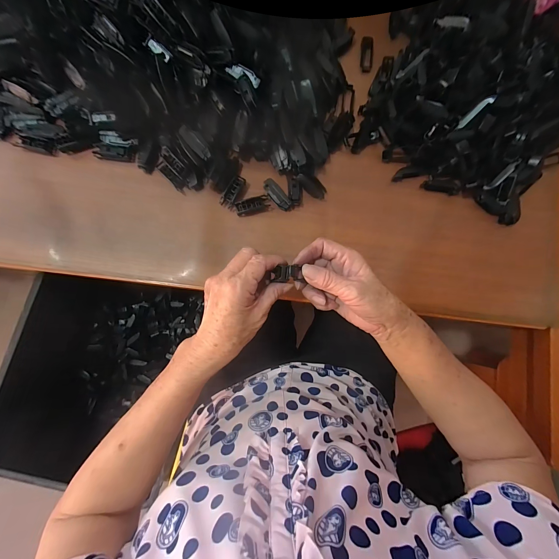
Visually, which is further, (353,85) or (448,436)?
(353,85)

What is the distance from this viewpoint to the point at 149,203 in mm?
385

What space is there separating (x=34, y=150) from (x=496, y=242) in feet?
2.255

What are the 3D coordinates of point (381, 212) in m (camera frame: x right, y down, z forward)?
(0.154, -0.101, 0.407)

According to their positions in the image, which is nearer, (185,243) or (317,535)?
(317,535)

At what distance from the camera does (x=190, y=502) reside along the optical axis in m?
0.241

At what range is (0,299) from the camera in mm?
907

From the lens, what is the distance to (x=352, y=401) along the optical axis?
16.45 inches

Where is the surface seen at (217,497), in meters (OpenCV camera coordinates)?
(-0.055, 0.193, 0.240)

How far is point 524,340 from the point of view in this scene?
47.8 cm

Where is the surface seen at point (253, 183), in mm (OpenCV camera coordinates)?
(-39, -141, 397)

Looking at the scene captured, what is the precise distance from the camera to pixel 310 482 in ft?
0.788

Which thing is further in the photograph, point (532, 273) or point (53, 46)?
point (532, 273)

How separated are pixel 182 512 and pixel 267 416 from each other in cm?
12.5

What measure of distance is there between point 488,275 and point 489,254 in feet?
0.107

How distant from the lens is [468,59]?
1.179 feet

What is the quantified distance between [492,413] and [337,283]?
215 mm

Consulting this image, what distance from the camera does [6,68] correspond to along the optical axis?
0.361m

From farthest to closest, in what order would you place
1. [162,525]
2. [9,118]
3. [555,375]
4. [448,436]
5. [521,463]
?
[555,375], [9,118], [448,436], [521,463], [162,525]

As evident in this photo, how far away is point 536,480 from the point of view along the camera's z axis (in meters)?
0.264

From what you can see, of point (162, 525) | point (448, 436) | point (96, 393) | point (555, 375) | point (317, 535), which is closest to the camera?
point (317, 535)

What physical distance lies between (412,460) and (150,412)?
59.9 centimetres

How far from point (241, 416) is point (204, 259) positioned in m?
0.213
